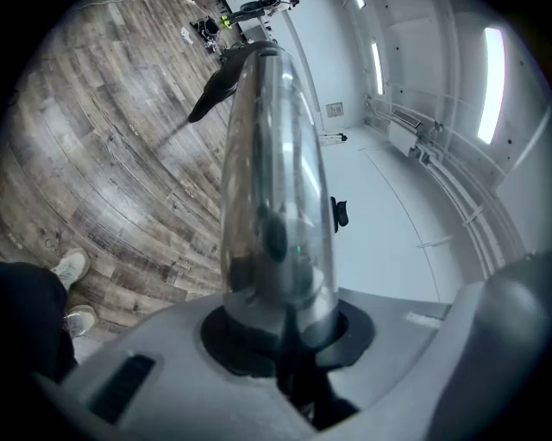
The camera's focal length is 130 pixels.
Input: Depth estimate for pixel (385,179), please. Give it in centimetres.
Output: 193.8cm.
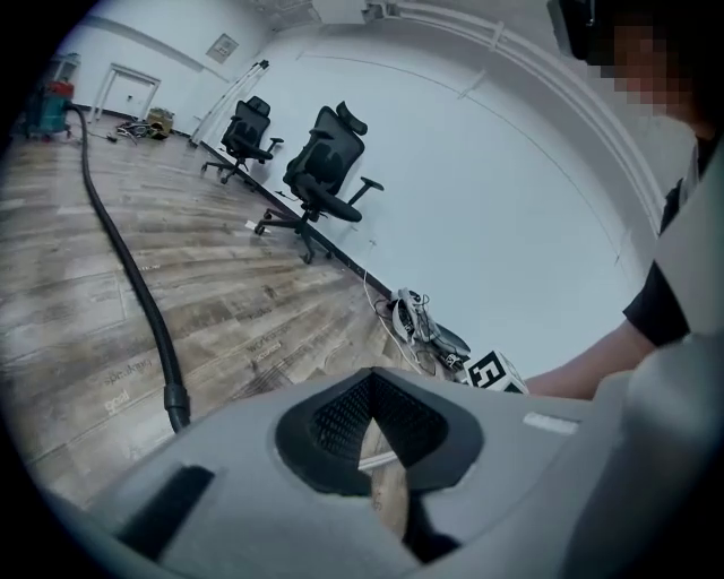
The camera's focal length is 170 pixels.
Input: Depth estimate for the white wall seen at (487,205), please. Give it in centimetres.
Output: 119.6cm.
